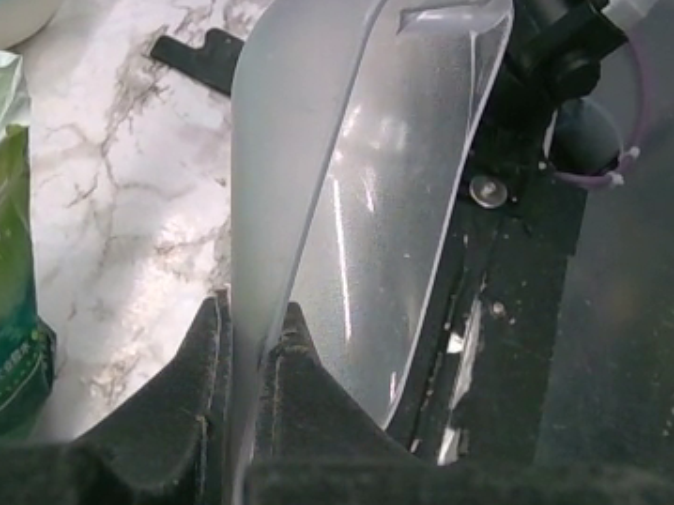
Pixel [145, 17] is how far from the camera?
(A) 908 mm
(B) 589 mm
(B) 589 mm
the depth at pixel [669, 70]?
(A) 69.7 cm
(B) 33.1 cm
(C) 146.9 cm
(A) 69.7 cm
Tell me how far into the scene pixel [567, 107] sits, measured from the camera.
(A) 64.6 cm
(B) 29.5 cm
(A) 64.6 cm
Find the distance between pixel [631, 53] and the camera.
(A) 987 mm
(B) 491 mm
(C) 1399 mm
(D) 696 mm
(D) 696 mm
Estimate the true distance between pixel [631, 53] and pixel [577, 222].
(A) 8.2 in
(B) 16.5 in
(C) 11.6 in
(A) 8.2 in
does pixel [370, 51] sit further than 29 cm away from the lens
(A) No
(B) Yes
(A) No
